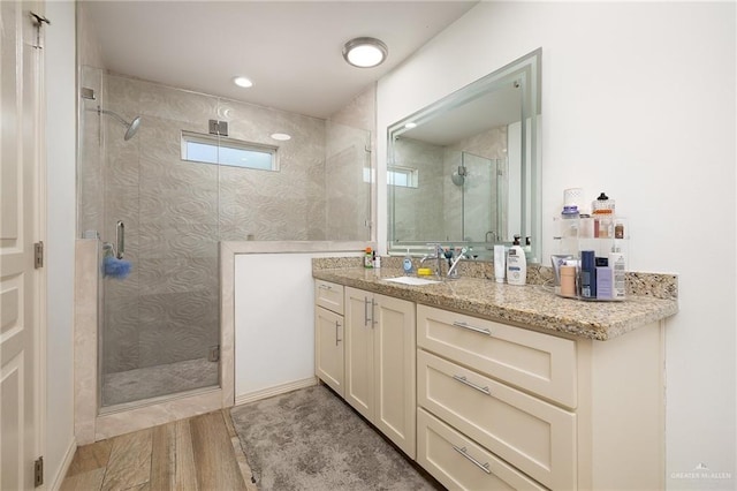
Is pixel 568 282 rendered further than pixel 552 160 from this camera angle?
No

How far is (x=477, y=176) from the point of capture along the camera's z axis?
184 cm

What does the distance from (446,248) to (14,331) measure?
1950 mm

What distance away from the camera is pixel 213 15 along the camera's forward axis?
189 centimetres

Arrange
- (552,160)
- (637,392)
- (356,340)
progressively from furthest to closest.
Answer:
(356,340)
(552,160)
(637,392)

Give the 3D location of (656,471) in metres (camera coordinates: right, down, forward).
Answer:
(1.01, 0.79, 1.11)

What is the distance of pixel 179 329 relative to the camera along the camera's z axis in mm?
2342

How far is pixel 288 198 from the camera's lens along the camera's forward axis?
306 cm

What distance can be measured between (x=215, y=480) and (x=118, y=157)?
7.13ft

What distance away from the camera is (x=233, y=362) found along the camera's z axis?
2086mm

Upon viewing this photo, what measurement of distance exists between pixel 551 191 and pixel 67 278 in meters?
2.32

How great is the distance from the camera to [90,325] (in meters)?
1.67

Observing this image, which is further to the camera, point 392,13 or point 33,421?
point 392,13

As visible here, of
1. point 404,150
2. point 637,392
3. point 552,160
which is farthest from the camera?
point 404,150

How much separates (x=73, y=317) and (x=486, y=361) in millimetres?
1976

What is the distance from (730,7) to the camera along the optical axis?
1.00 m

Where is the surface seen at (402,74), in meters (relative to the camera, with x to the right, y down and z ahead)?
(0.26, -1.30, 2.40)

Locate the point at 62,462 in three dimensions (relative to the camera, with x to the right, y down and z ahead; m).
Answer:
(-1.38, 0.98, 1.43)

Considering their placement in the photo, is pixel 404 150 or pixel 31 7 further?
pixel 404 150

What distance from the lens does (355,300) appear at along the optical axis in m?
1.87

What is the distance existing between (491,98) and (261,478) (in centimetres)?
220

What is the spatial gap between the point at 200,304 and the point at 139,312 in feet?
1.47

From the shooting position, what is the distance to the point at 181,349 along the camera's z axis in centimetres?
229
